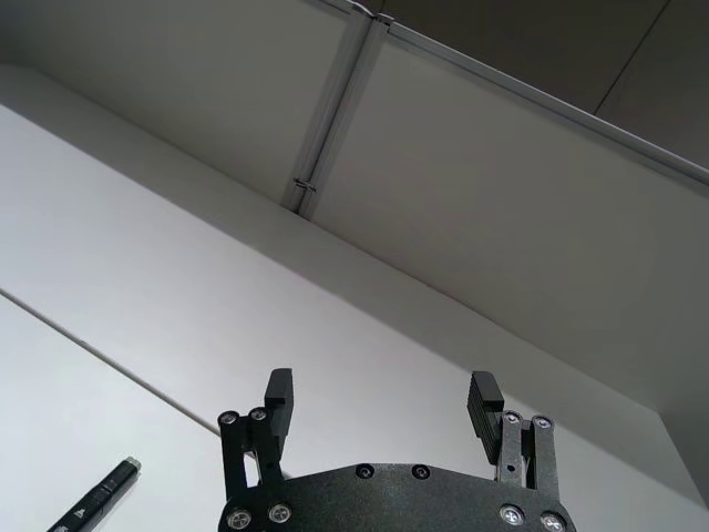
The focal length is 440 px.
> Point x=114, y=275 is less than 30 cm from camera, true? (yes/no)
no
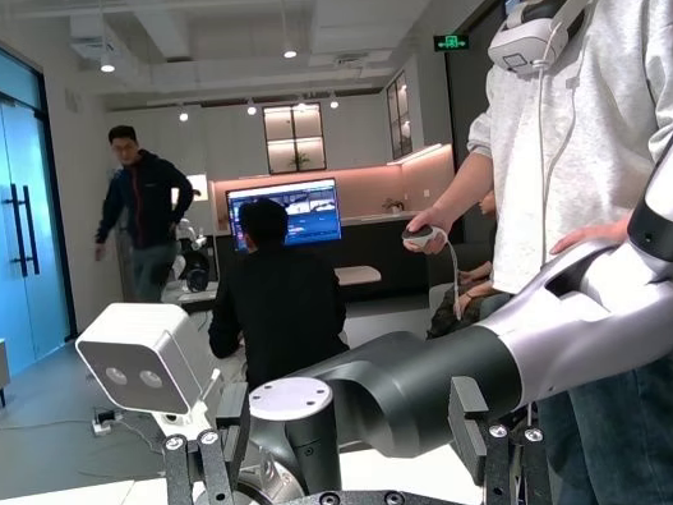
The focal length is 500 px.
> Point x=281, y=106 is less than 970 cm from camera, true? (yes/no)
yes
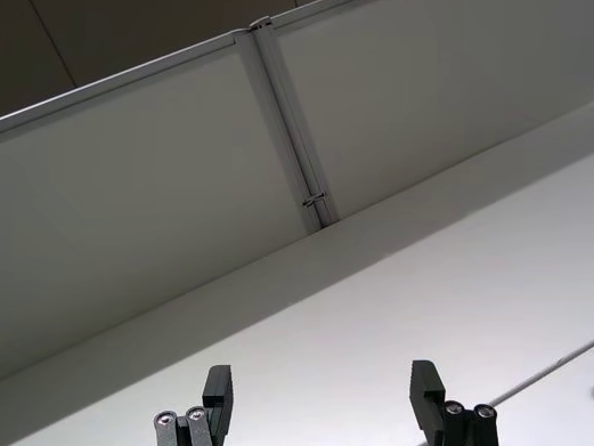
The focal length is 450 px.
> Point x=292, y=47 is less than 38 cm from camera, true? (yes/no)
no
